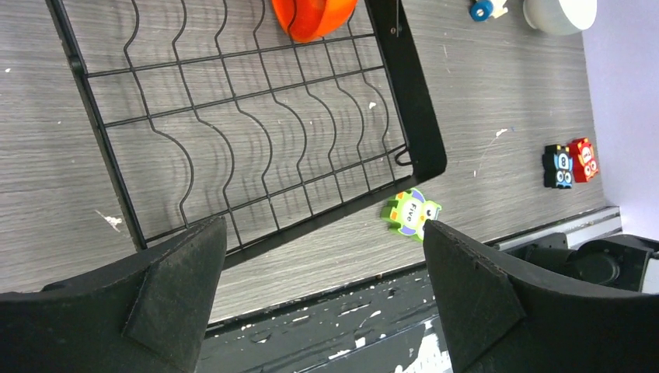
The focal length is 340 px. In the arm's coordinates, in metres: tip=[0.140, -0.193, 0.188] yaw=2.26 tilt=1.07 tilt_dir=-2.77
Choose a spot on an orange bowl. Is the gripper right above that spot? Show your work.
Orange bowl: at (309, 19)
Going straight down, the gripper lands at: (229, 228)
Gap right in the picture: about 0.046 m
Gap up in the picture: about 0.178 m
Picture right, in the arm's axes = (cos(yaw), sin(yaw)) = (cos(2.26), sin(2.26)) = (-0.636, 0.772)
Picture up, in the arm's axes = (-sin(yaw), cos(yaw)) = (-0.772, -0.636)
Move = gap right * picture right + gap up * picture up = 0.046 * (-0.636, 0.772) + 0.178 * (-0.772, -0.636) = (-0.167, -0.078) m
New position = tip + move = (0.140, -0.193) + (-0.167, -0.078) = (-0.027, -0.271) m
Length of the move = sqrt((-0.167)^2 + (-0.078)^2) = 0.184 m
Lined up (within 0.02 m)? 0.184 >= 0.02, so no
